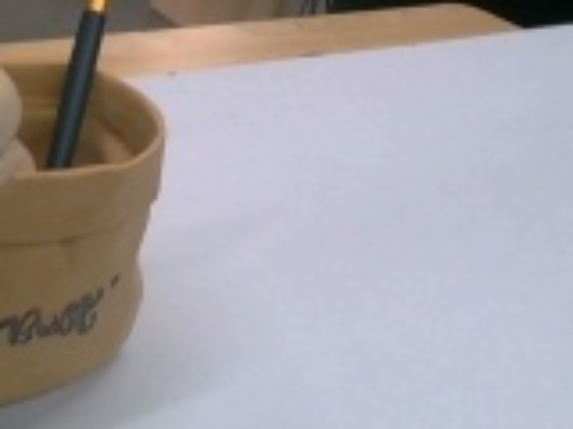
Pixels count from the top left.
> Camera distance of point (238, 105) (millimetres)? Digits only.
409
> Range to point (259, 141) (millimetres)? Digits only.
382
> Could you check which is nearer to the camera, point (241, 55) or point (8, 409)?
point (8, 409)
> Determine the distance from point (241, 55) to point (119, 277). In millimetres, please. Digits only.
333
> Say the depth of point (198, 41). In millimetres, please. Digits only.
525
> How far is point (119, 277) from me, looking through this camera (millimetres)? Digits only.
212
